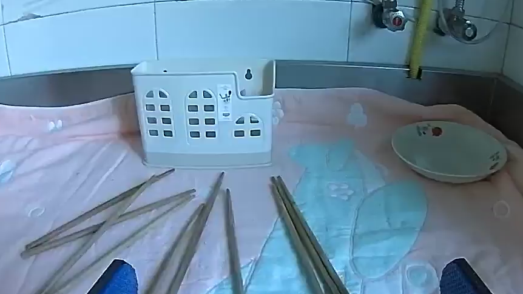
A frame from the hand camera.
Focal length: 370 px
<question>From the camera's view, to reach the small plate @ (446, 152), which way must the white utensil holder @ (203, 111) travel horizontally?</question>
<answer>right</answer>
<question>Would a 45 centimetres gap between the fingers be too small for the white utensil holder @ (203, 111)? True or false?</question>
<answer>False</answer>
